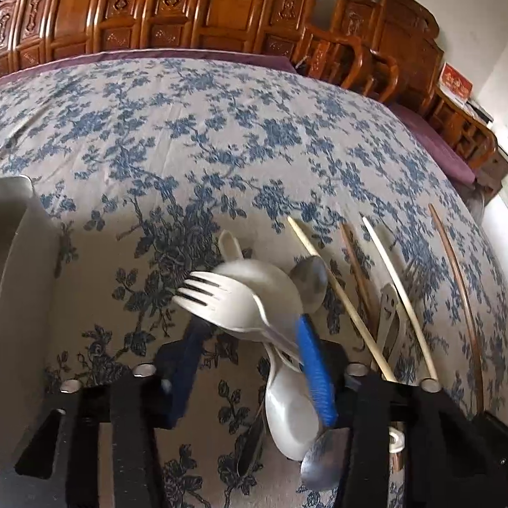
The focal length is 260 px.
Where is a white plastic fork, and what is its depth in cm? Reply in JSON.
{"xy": [220, 299], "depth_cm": 12.8}
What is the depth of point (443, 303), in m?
0.20
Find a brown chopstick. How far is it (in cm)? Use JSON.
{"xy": [436, 220], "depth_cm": 27.2}
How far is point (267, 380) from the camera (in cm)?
12.6
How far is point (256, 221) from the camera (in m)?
0.20
